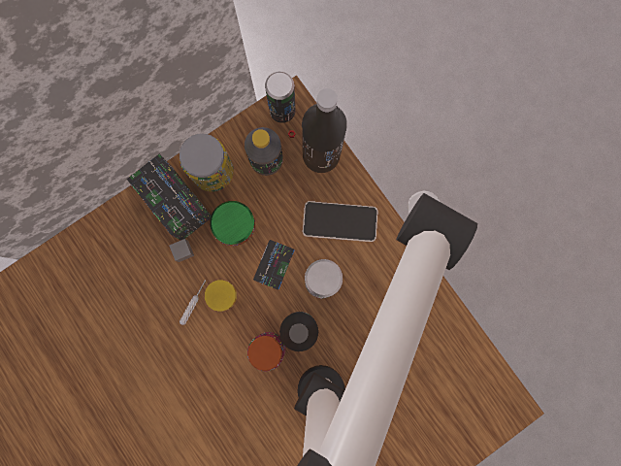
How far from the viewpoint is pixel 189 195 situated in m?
0.993

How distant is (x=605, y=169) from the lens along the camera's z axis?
2035 mm

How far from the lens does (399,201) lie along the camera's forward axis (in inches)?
79.20

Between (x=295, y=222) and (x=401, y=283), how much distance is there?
51.1 centimetres

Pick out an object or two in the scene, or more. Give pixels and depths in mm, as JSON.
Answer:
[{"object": "bottle", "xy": [264, 150], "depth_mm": 979}, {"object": "jar", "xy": [206, 162], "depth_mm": 970}, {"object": "box", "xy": [169, 198], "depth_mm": 992}, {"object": "can", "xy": [323, 279], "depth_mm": 947}]

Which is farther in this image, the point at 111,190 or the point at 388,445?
the point at 111,190

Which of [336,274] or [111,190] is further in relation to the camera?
[111,190]

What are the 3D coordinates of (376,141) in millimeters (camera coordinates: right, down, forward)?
(248, -342, 2042)

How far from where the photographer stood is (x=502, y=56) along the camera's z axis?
209.1 cm

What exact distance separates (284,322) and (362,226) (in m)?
0.270

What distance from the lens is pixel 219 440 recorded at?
1026mm

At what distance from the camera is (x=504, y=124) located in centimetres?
205.5

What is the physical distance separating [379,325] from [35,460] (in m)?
0.809

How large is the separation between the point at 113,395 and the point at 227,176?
18.45 inches

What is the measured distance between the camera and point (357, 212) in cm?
107.8

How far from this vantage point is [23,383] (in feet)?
3.401

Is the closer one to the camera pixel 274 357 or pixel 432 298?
pixel 432 298

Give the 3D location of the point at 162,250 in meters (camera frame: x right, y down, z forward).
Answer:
(-0.290, 0.035, 1.073)
